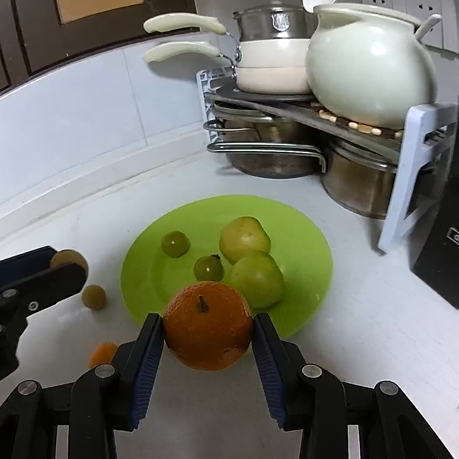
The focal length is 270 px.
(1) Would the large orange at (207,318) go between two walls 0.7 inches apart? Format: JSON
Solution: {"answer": false}
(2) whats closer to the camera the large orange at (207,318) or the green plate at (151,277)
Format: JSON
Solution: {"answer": "large orange"}
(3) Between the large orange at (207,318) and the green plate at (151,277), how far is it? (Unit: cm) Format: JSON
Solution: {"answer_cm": 18.8}
